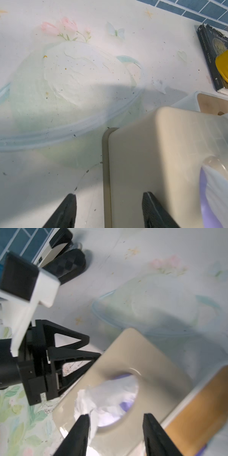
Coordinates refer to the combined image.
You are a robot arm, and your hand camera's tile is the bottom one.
> The box at (135, 356) - right of the hand or not?
yes
> Is the box at (135, 356) beyond where the jaws end up after a 20 cm advance along their pointing direction?
no
